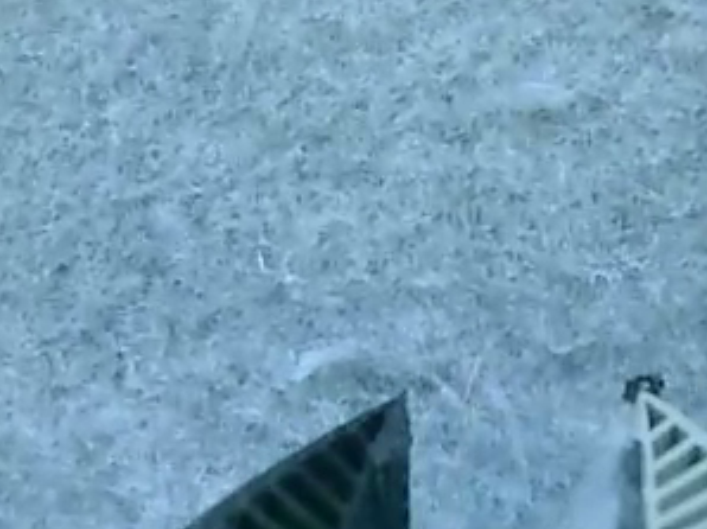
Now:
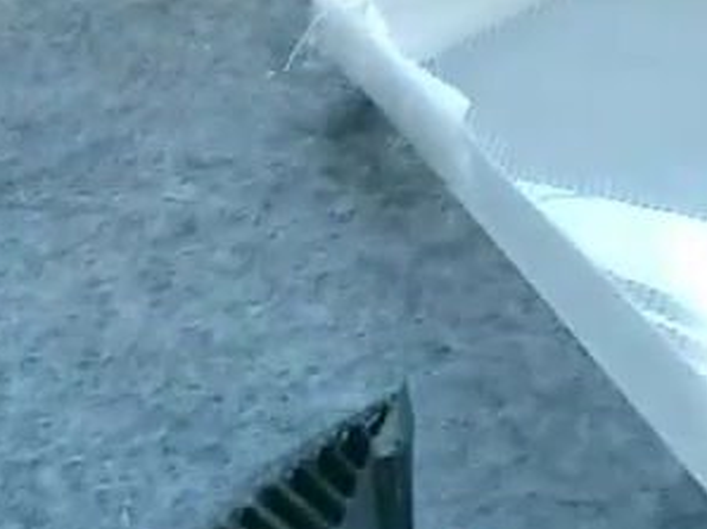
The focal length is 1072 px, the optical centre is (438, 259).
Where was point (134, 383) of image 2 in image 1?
[250, 96]
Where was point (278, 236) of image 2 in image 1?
out of view
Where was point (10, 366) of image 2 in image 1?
[102, 86]
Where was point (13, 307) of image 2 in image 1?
[96, 11]
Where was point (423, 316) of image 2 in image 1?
out of view
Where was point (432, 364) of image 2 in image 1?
[641, 39]
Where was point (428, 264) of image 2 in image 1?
out of view
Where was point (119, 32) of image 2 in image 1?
out of view
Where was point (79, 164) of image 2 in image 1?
out of view
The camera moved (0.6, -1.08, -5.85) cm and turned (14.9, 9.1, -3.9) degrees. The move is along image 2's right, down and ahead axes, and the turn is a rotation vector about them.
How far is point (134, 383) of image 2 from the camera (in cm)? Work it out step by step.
In image 1: (250, 96)
Lens distortion: small
Without the rotation = (250, 96) rotated by (-14.9, -9.1, 3.9) degrees = (72, 357)
Disparity in x = 72 − 134 = -62 px
Pixels from centre = 72 − 438 = -366 px
Depth = (focal length × move right − pixels from centre × move ahead) ÷ disparity = (1072 × 0.6 − (-366) × (-5.85)) ÷ (-62) = (643.2 − 2141.1) ÷ (-62) = -1497.9 ÷ (-62) = 24.2 cm
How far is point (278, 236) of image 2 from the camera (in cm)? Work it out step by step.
In image 1: out of view, so can't triangulate
Depth ≈ 24.9 cm
